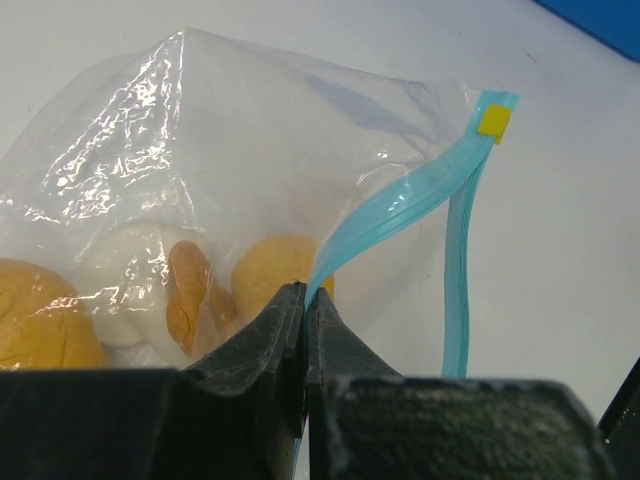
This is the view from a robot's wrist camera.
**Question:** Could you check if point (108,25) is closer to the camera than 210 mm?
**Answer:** no

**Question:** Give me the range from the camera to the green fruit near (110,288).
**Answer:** No green fruit in view, so I can't say.

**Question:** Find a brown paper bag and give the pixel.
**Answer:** I can't find the brown paper bag in this picture.

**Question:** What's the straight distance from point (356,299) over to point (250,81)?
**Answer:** 170 mm

